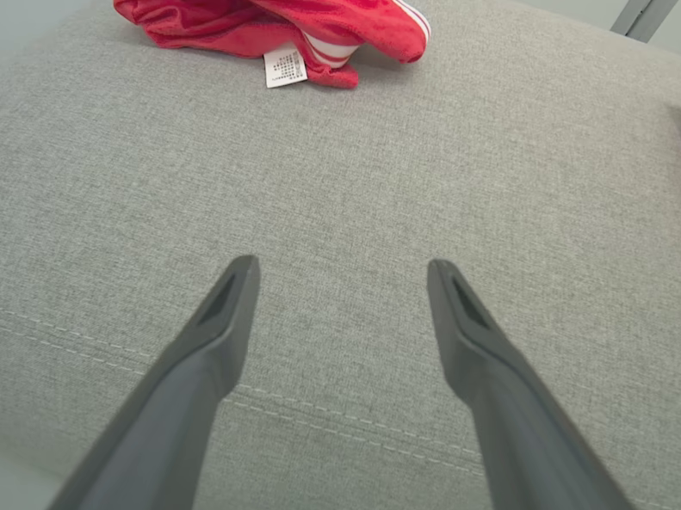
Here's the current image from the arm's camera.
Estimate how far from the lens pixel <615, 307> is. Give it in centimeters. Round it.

21

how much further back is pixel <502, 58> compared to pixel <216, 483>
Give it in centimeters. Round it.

13

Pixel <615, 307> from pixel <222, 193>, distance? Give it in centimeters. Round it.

21

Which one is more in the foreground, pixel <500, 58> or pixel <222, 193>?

pixel <222, 193>

